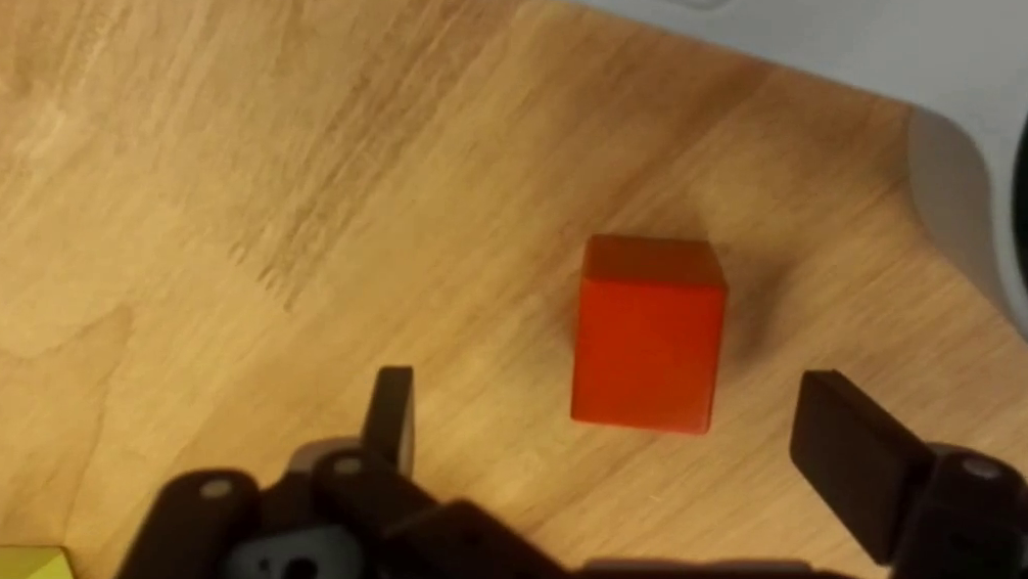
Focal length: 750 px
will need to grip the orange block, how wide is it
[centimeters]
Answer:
2.7cm
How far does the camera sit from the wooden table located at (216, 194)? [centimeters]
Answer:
19.2cm
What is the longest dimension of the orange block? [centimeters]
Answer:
4.3cm
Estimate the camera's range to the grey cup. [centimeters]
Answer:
12.1cm
